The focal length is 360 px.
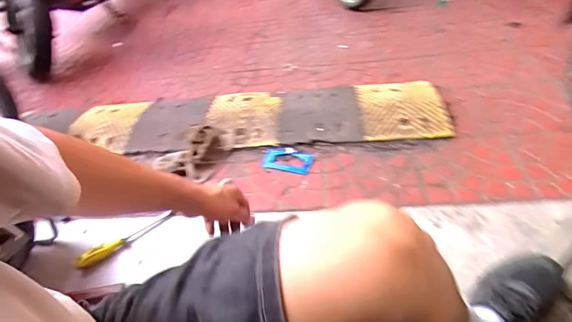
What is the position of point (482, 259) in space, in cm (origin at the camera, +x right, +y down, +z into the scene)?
(41.5, 20.9, 75.9)

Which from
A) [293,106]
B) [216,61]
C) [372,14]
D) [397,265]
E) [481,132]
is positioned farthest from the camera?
[372,14]

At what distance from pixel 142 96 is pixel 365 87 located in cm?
90.9

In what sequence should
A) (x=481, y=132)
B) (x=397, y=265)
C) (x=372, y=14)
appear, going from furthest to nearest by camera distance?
1. (x=372, y=14)
2. (x=481, y=132)
3. (x=397, y=265)

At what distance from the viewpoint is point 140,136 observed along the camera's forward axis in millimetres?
1175

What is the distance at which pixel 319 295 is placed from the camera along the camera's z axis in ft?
0.897

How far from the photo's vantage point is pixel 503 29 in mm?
1469

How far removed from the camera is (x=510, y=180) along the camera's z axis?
0.886 metres

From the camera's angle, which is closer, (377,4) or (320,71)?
(320,71)

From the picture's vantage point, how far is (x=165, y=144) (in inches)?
44.93

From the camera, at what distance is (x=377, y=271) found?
10.32 inches

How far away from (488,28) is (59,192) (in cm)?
166.9

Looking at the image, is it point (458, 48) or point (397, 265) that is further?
point (458, 48)

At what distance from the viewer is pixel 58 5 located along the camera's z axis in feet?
5.658

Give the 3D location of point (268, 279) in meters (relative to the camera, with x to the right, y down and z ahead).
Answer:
(-0.014, 0.094, 0.286)

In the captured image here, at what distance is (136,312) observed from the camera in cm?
35.1

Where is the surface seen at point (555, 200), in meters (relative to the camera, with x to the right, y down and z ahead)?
(0.619, 0.091, 0.825)

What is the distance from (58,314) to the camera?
0.329 m

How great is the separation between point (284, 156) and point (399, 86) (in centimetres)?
47.7

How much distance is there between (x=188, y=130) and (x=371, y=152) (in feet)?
1.791

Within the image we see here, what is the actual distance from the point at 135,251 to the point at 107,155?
513mm

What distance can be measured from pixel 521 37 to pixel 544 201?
0.903 metres

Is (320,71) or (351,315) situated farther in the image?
(320,71)
